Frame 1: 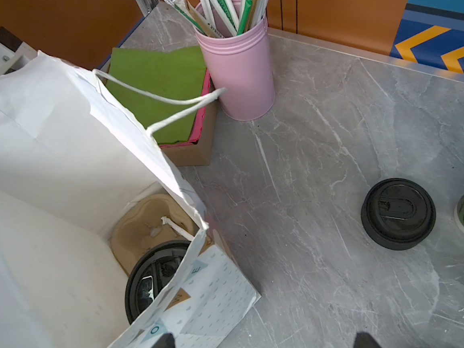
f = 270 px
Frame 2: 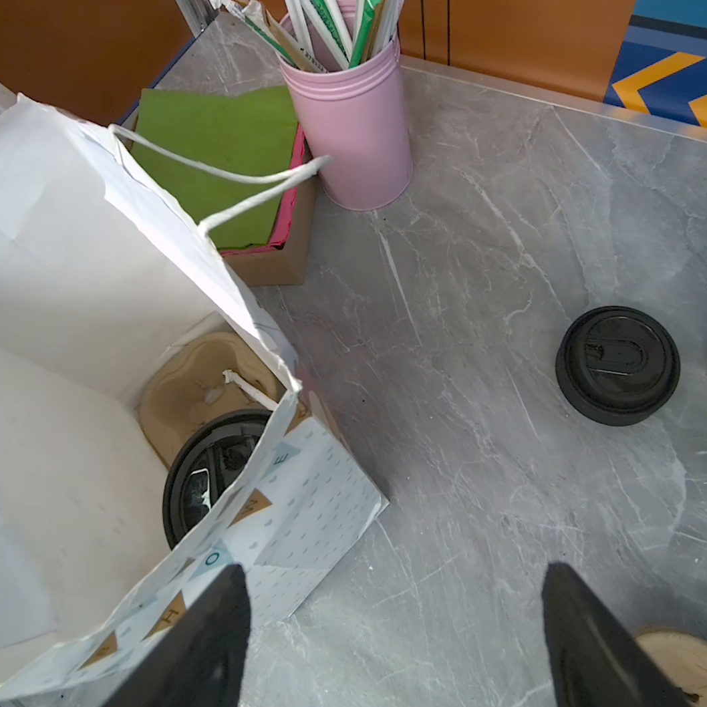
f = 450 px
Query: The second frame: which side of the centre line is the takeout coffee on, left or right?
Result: left
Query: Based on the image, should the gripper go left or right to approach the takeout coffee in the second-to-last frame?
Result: left
